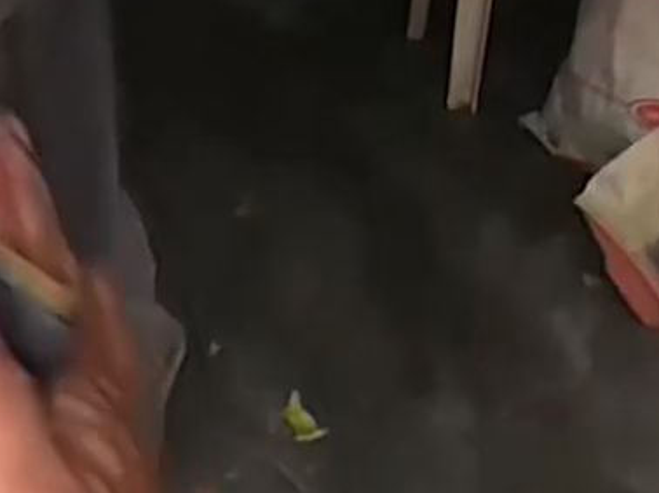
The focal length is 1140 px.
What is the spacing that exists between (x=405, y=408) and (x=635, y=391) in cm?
29.2

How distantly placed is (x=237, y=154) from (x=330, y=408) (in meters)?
0.665

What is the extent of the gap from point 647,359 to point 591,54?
0.563 m

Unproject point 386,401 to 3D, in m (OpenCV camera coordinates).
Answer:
(0.070, 0.191, 1.403)

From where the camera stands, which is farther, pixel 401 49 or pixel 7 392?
pixel 401 49

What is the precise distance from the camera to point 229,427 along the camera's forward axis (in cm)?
135.6

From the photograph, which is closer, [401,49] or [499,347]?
[499,347]

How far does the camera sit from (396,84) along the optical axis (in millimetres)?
2331

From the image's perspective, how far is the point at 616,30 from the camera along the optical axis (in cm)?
171.3

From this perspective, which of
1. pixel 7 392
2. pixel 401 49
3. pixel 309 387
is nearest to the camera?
pixel 7 392

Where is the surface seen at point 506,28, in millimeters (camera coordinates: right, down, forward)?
(382, -472, 2436)

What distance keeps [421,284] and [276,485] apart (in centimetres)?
38.0

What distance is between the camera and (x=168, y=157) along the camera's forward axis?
6.411ft

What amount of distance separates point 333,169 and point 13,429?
1563 millimetres

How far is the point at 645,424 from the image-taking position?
1.364 metres

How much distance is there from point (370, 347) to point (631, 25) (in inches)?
25.77

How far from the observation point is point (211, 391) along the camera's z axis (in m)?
1.420

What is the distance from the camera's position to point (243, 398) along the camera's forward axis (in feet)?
4.621

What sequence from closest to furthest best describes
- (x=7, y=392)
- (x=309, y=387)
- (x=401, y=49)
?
(x=7, y=392) < (x=309, y=387) < (x=401, y=49)

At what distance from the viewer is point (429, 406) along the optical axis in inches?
54.48

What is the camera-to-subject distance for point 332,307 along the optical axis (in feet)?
5.045

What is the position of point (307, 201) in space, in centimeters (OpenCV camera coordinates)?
(-3.2, -7.0, 177.3)
